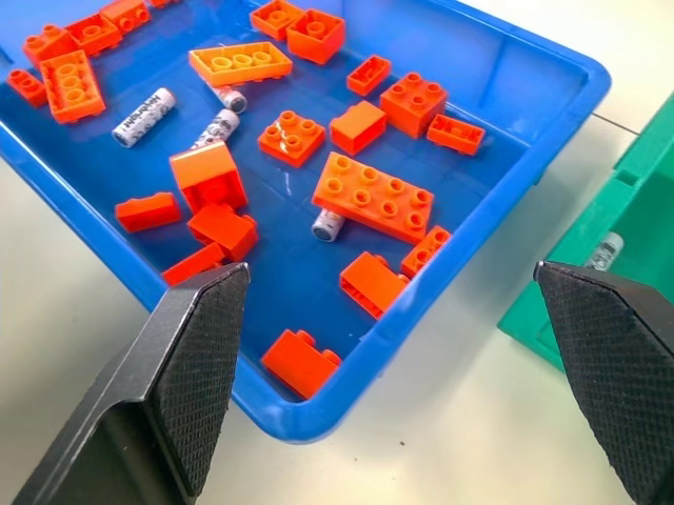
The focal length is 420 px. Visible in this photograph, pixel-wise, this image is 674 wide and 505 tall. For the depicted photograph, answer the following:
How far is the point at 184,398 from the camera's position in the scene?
0.065 m

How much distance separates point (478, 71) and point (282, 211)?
0.493ft

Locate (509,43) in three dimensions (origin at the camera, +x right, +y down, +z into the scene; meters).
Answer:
(0.101, -0.119, 0.234)

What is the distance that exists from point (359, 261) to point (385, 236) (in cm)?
3.1

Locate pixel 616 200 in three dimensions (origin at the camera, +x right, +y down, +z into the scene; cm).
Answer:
(12.4, -2.3, 17.9)

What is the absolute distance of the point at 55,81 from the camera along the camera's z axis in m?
0.276

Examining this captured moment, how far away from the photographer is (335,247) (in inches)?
8.80

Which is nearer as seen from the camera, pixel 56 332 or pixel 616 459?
pixel 616 459

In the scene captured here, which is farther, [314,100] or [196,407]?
[314,100]

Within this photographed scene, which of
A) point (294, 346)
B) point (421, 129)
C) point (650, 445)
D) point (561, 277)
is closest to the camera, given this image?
point (650, 445)

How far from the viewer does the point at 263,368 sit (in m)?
0.188

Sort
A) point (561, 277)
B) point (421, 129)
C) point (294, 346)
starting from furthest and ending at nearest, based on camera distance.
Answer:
point (421, 129), point (294, 346), point (561, 277)

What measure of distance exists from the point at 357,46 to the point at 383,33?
0.080 feet

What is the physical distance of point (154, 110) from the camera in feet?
0.870

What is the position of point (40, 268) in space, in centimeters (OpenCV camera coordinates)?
(-16.0, 0.9, 22.5)

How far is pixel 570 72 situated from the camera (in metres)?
0.218

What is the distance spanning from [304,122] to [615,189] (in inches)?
6.68

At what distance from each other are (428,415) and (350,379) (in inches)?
2.87

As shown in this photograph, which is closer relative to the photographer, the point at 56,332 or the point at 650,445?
the point at 650,445

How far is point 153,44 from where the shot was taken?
1.033 ft

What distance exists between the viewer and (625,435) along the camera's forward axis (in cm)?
6.9

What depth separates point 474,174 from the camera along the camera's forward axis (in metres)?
0.247

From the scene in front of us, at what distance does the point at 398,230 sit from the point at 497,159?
0.089 m
